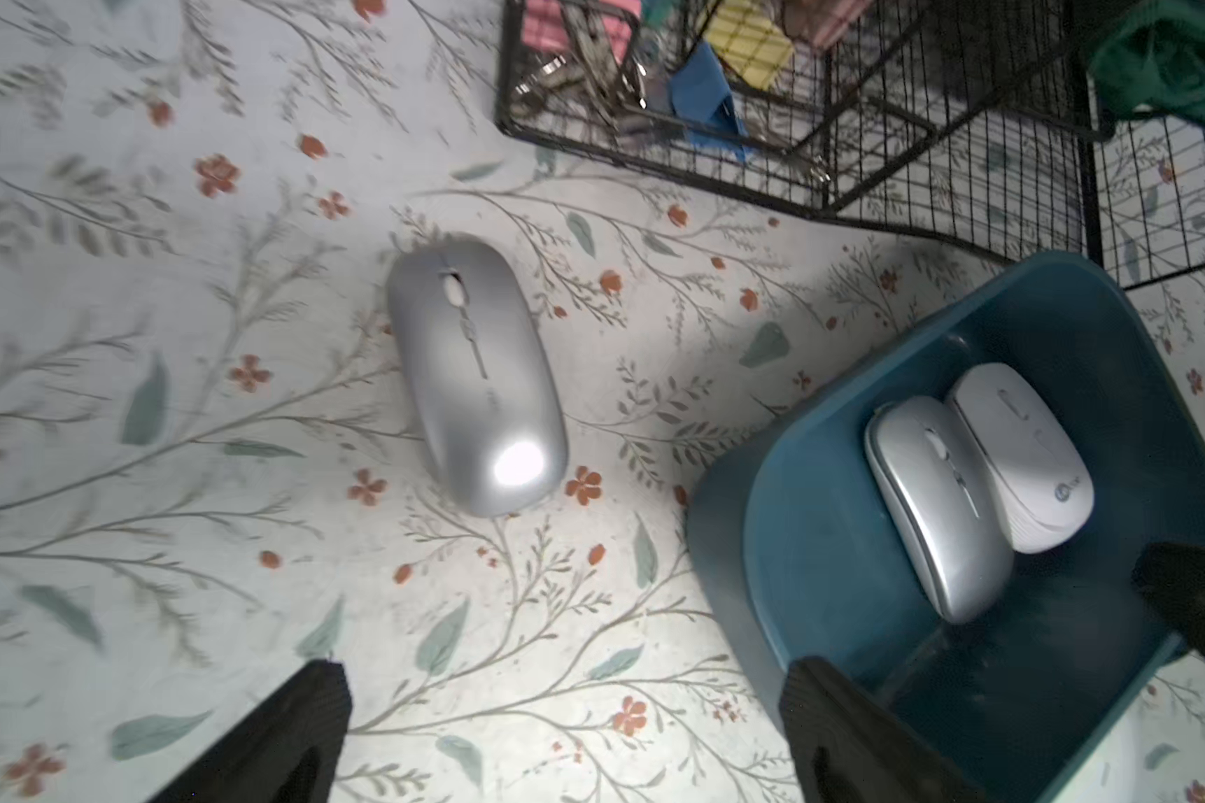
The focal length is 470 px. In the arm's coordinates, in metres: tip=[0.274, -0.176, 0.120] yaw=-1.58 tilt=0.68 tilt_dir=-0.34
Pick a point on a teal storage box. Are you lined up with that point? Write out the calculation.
Teal storage box: at (1015, 687)
Where the gripper would land if lowered straight down: (492, 586)
Error right in the picture ~ 0.232 m
Error up in the picture ~ -0.045 m
Picture right, in the arm's axes = (cos(yaw), sin(yaw)) = (cos(-1.58), sin(-1.58)) = (-0.009, -1.000)
Picture up, in the arm's axes = (-sin(yaw), cos(yaw)) = (1.000, -0.009)
Move = error right * picture right + error up * picture up = 0.232 * (-0.009, -1.000) + (-0.045) * (1.000, -0.009) = (-0.047, -0.232) m
Target = tip + move = (0.274, -0.176) + (-0.047, -0.232) = (0.227, -0.408) m
Length of the move = sqrt((-0.047)**2 + (-0.232)**2) = 0.237 m
Lined up (within 0.02 m)? 0.237 >= 0.02, so no
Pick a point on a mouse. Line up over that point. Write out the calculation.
Mouse: at (469, 343)
Where the gripper would land if lowered straight down: (492, 586)
Error right in the picture ~ -0.015 m
Error up in the picture ~ 0.091 m
Picture right, in the arm's axes = (cos(yaw), sin(yaw)) = (cos(-1.58), sin(-1.58)) = (-0.009, -1.000)
Picture up, in the arm's axes = (-sin(yaw), cos(yaw)) = (1.000, -0.009)
Move = error right * picture right + error up * picture up = -0.015 * (-0.009, -1.000) + 0.091 * (1.000, -0.009) = (0.091, 0.014) m
Target = tip + move = (0.274, -0.176) + (0.091, 0.014) = (0.365, -0.162) m
Length of the move = sqrt(0.091**2 + 0.014**2) = 0.092 m
Lined up before moving (within 0.02 m)? 0.092 >= 0.02, so no
